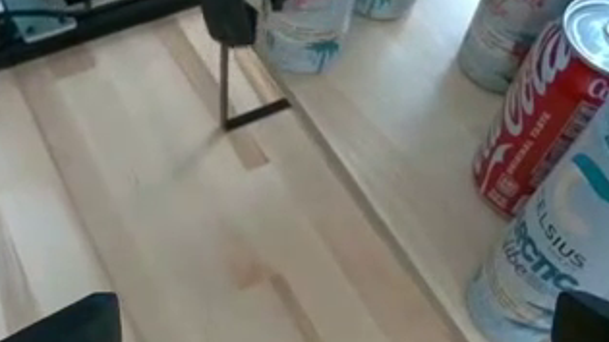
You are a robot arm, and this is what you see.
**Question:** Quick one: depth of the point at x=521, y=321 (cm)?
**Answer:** 29.9 cm

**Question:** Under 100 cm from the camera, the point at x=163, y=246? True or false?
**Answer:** True

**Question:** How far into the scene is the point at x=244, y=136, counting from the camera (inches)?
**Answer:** 22.4 in

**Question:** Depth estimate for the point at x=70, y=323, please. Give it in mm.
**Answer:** 89 mm

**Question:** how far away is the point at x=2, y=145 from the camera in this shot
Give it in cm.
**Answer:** 53.8 cm

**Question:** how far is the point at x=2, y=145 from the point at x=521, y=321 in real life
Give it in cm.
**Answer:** 44.5 cm

